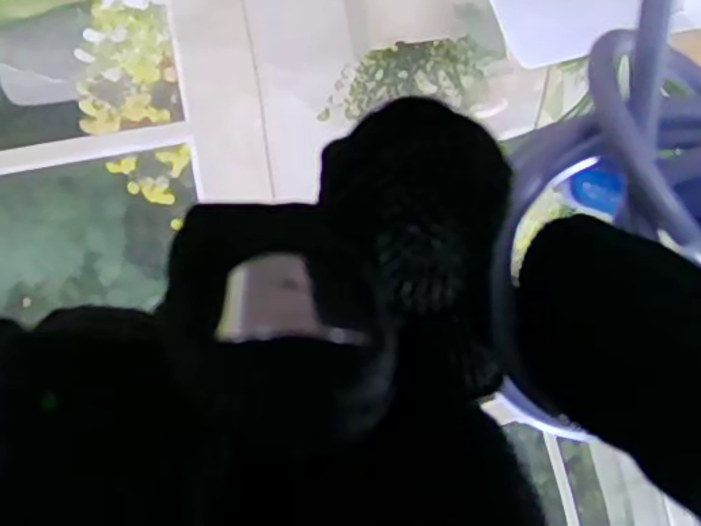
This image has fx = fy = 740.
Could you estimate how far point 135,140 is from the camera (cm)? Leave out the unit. 38.9
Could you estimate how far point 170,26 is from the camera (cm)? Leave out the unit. 39.1
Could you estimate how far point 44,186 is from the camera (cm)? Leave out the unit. 36.7
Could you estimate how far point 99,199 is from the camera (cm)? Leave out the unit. 38.3
